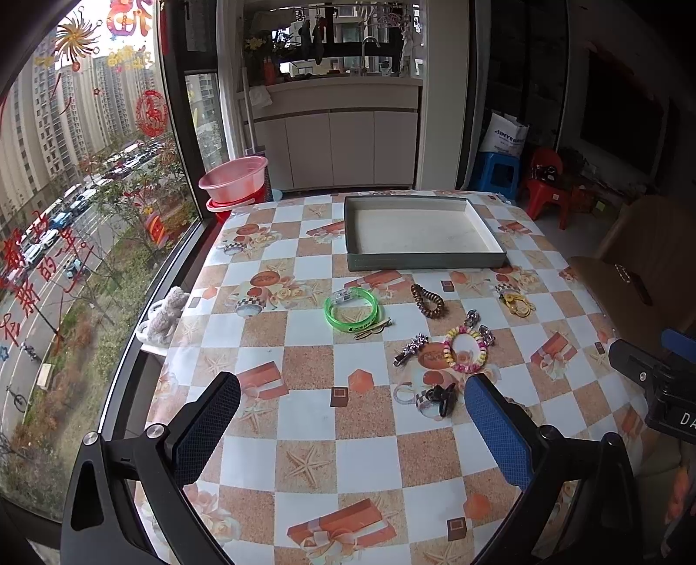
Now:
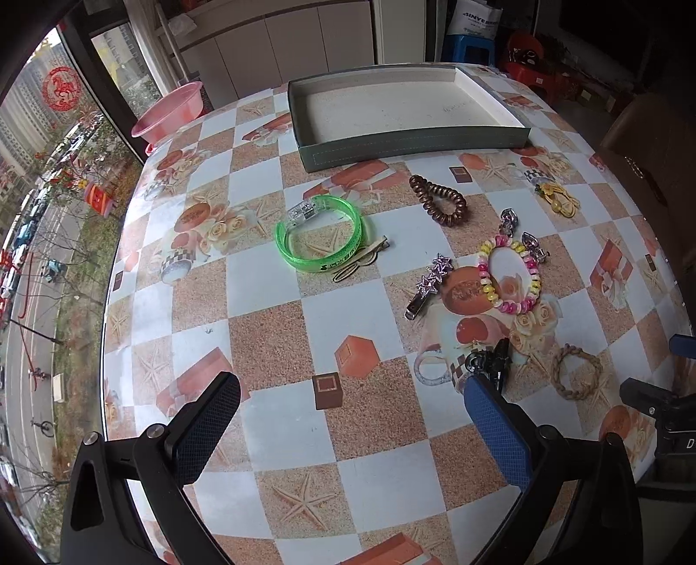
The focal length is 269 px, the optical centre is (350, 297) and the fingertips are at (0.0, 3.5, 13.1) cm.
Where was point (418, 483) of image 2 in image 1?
[385, 463]
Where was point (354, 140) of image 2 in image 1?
[382, 255]
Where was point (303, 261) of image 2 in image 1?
[338, 323]
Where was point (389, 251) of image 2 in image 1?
[391, 327]
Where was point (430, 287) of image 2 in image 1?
[410, 349]
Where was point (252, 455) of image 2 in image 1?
[279, 428]
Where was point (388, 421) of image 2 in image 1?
[372, 420]
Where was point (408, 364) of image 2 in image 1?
[390, 390]
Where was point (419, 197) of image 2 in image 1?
[415, 298]
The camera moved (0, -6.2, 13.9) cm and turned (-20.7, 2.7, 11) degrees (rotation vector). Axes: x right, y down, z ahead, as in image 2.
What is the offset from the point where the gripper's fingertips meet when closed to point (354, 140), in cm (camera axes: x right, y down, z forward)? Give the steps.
In image 1: (382, 255)
Lens distortion: too large to triangulate
Estimated depth ≈ 23.7 cm
Right of the camera ≈ 0.4 cm
Down from the camera ≈ -15.7 cm
From the fingertips = (right, down, depth) − fingertips = (0.4, -15.7, 23.7) − (0.0, 3.5, 13.1) = (0.4, -19.2, 10.6) cm
Would the fingertips close on that exact spot? no
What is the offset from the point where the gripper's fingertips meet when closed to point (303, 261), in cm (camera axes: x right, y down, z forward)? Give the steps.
In image 1: (338, 323)
Lens distortion: small
Without the rotation = (338, 323) rotated by (20.7, -2.7, -11) degrees = (320, 228)
Shift in y = 228 − 261 = -33 px
Pixels from centre = 228 − 297 = -69 px
Depth = (focal length × move down − pixels from centre × move ahead) ÷ shift = (269 × (-6.2) − (-69) × 13.9) ÷ (-33) = (-1667.8 − (-959.1)) ÷ (-33) = -708.7 ÷ (-33) = 21.5 cm
Right of the camera = (x − centre x) × depth ÷ focal length = (303 − 350) × 21.5 ÷ 269 = -3.8 cm
Down from the camera = (y − centre y) × depth ÷ focal length = (261 − 297) × 21.5 ÷ 269 = -2.9 cm
From the fingertips = (right, down, depth) − fingertips = (-3.8, -2.9, 21.5) − (0.0, 3.5, 13.1) = (-3.8, -6.4, 8.4) cm
Would the fingertips close on that exact spot? no
